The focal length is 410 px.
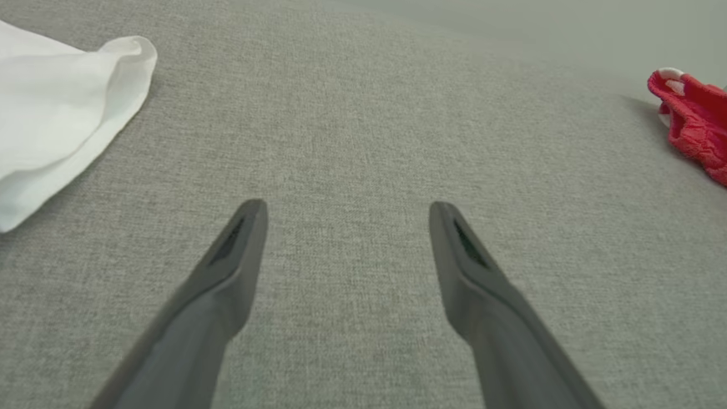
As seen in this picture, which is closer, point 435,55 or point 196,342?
point 196,342

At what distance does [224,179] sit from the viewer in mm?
167

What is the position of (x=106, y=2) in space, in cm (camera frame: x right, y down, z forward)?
(-15.5, -12.2, 23.0)

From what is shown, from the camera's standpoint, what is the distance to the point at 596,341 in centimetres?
17.5

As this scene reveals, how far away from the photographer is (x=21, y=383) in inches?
4.12

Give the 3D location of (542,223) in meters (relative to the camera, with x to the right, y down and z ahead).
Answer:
(0.089, 0.009, 0.210)

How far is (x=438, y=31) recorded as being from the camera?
0.360m

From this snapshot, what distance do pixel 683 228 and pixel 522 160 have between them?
0.105m

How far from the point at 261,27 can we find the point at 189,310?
237mm

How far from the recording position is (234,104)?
199 mm

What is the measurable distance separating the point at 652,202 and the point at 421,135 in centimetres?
15.1

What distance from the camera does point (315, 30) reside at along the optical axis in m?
0.283

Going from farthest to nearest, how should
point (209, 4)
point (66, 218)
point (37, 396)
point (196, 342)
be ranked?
point (209, 4), point (66, 218), point (37, 396), point (196, 342)

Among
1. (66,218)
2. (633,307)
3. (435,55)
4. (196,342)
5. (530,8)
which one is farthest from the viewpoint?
(530,8)

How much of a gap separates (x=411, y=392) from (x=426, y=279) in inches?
1.73

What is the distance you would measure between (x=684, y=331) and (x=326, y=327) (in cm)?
16.9

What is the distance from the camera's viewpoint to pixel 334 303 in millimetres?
148

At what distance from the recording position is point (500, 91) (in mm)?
299

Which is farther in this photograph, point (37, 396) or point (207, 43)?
point (207, 43)

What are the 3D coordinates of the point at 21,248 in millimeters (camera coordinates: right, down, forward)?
(-112, 15, 124)

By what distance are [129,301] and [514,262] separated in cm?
15.5

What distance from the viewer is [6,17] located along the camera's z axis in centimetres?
19.5

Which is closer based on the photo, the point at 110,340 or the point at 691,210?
the point at 110,340
